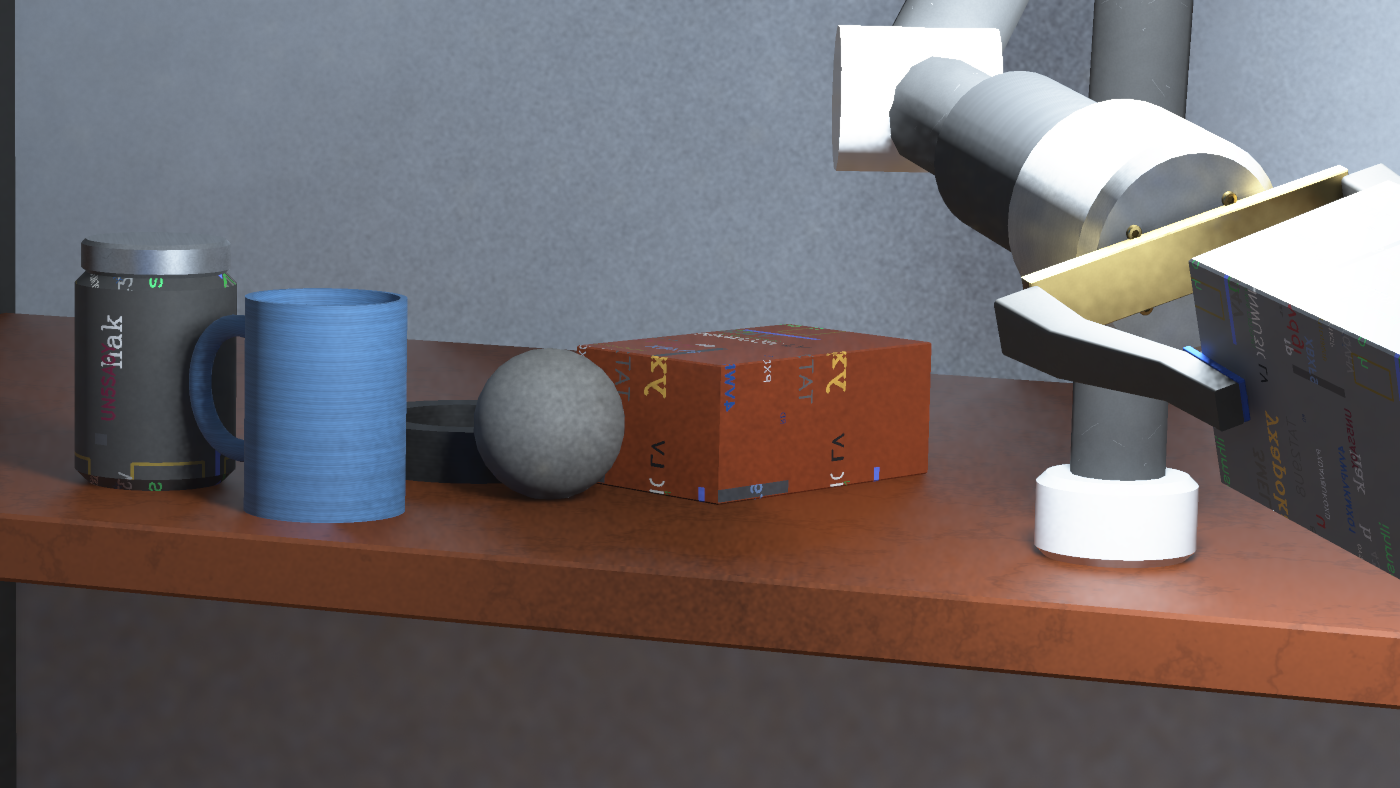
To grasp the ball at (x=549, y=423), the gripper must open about 0.07 m.
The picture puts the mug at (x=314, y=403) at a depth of 1.64 m.
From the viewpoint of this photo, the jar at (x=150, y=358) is 1.71 m away.
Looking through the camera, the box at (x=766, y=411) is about 1.74 m away.
